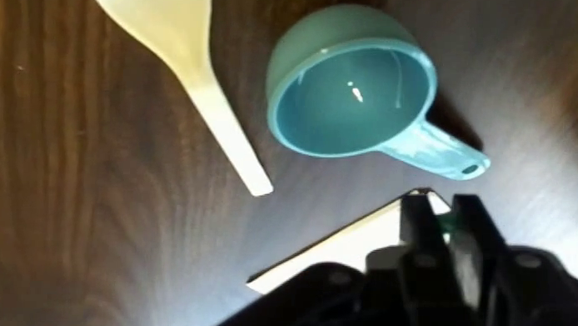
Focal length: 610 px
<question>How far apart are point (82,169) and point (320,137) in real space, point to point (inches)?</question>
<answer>4.4 in</answer>
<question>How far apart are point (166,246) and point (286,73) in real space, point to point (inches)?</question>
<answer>6.4 in</answer>
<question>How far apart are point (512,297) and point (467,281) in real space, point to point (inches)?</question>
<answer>1.2 in</answer>
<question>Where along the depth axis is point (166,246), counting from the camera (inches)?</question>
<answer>12.9 in</answer>
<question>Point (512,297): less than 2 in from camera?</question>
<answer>no</answer>
